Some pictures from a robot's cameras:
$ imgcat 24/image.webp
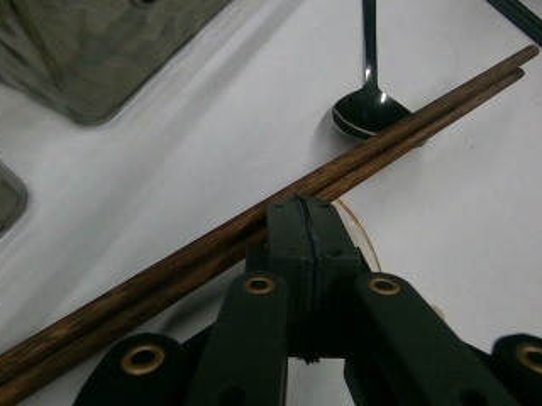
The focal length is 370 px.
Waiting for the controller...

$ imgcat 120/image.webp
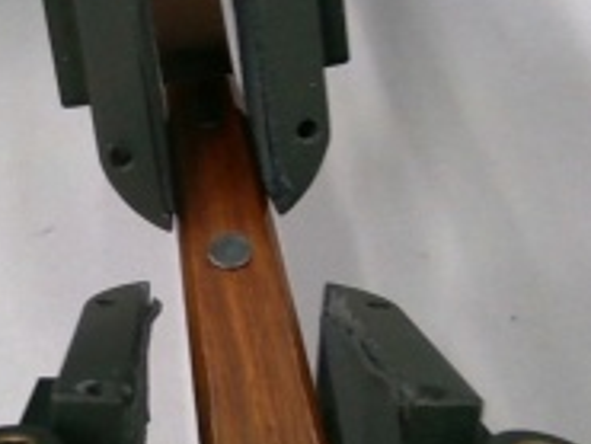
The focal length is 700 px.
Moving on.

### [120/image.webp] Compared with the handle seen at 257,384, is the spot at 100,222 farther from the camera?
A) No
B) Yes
B

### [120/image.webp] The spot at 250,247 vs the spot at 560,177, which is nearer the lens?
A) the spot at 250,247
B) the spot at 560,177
A

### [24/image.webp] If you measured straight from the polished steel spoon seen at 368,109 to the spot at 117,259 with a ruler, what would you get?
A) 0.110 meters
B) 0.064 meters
A

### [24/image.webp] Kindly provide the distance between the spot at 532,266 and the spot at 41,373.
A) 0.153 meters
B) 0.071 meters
A

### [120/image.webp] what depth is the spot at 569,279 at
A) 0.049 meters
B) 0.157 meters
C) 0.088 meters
B

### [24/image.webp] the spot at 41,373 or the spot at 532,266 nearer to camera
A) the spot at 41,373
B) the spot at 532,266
A

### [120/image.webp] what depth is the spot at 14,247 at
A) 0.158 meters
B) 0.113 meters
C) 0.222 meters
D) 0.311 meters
A

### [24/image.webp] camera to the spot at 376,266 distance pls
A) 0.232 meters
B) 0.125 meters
B

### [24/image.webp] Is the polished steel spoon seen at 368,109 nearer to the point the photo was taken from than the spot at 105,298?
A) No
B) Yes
A

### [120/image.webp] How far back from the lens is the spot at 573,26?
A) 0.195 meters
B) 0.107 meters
A

